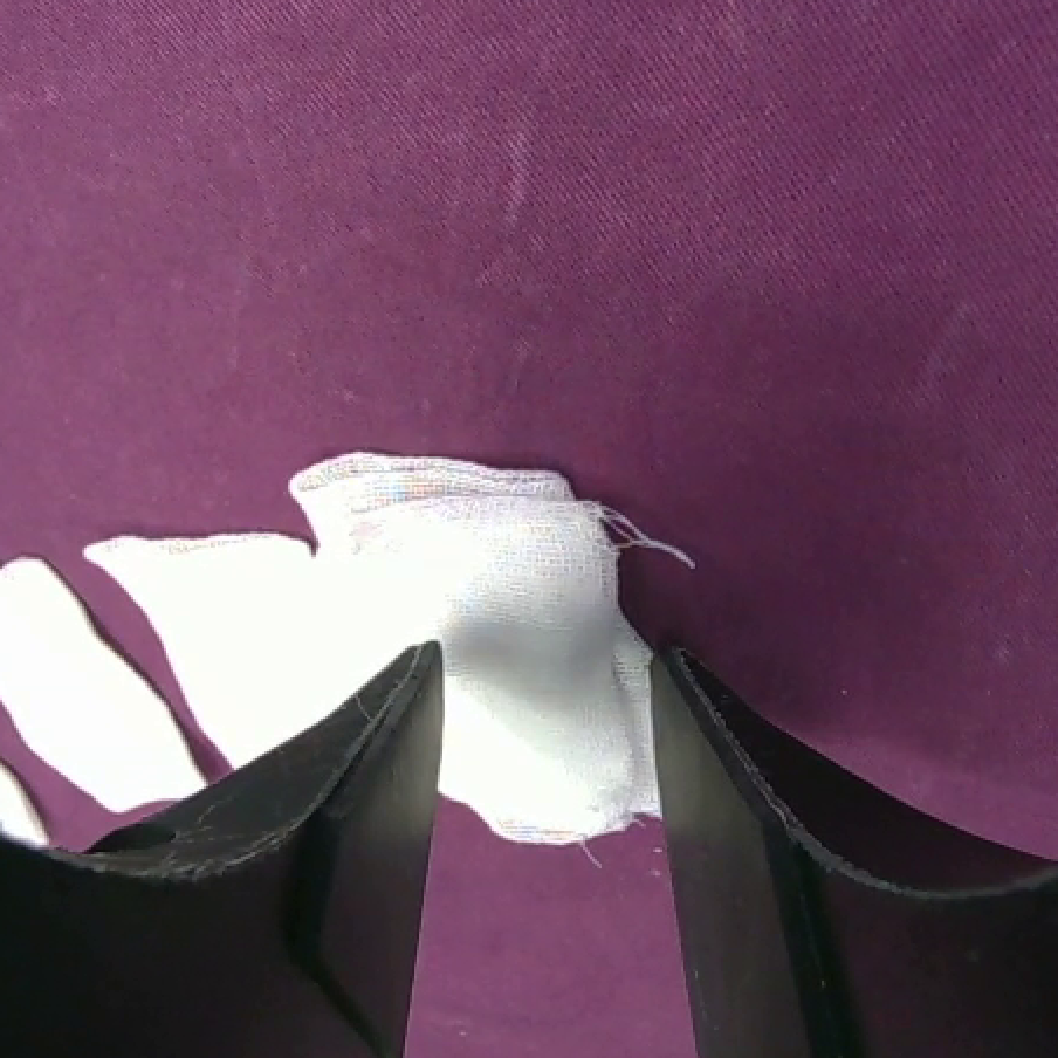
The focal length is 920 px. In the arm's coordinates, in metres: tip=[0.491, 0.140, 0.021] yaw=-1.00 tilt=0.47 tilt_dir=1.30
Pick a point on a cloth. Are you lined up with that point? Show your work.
Cloth: pixel (841, 260)
Going straight down, the gripper lands at: (553, 654)
Gap right in the picture ≈ 0.035 m
Gap up in the picture ≈ 0.066 m
Picture right, in the arm's axes = (cos(yaw), sin(yaw)) = (cos(-1.00), sin(-1.00)) = (0.540, -0.841)
Picture up, in the arm's axes = (-sin(yaw), cos(yaw)) = (0.841, 0.540)
Move = gap right × picture right + gap up × picture up = 0.035 × (0.540, -0.841) + 0.066 × (0.841, 0.540) = (0.074, 0.006) m
Target = tip + move = (0.491, 0.140) + (0.074, 0.006) = (0.565, 0.146) m
Length of the move = √(0.074² + 0.006²) = 0.074 m
Lined up (within 0.02 m)? 0.074 ≥ 0.02, so no
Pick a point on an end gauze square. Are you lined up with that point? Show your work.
End gauze square: pixel (502, 600)
Going straight down, the gripper lands at: (553, 654)
Gap right in the picture ≈ -0.009 m
Gap up in the picture ≈ 0.008 m
Picture right, in the arm's axes = (cos(yaw), sin(yaw)) = (cos(-1.00), sin(-1.00)) = (0.540, -0.841)
Picture up, in the arm's axes = (-sin(yaw), cos(yaw)) = (0.841, 0.540)
Move = gap right × picture right + gap up × picture up = -0.009 × (0.540, -0.841) + 0.008 × (0.841, 0.540) = (0.002, 0.012) m
Target = tip + move = (0.491, 0.140) + (0.002, 0.012) = (0.493, 0.152) m
Length of the move = √(0.002² + 0.012²) = 0.012 m
Lined up (within 0.02 m)? 0.012 < 0.02, so yes
